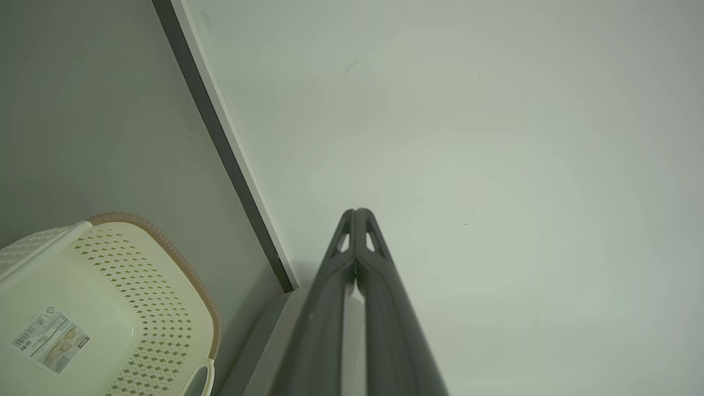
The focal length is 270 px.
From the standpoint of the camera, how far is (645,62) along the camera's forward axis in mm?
358
